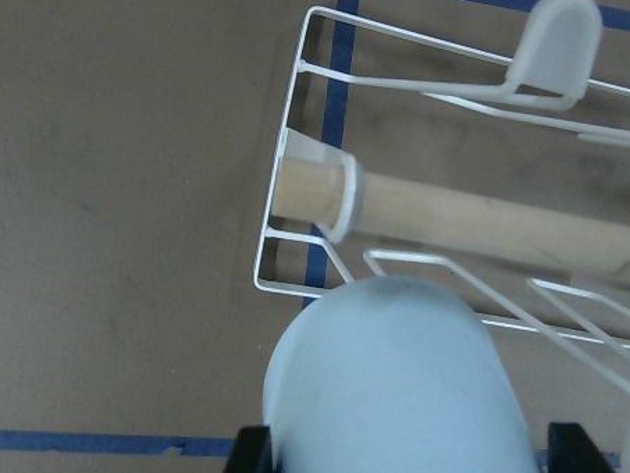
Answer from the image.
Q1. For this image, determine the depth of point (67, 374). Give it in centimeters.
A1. ~31.7 centimeters

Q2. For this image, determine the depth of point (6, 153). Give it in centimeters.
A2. ~29.5 centimeters

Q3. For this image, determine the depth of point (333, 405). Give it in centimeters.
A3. ~14.2 centimeters

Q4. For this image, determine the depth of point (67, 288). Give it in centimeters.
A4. ~30.9 centimeters

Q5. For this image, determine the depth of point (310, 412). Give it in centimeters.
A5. ~14.5 centimeters

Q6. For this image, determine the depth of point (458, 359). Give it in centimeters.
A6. ~15.2 centimeters

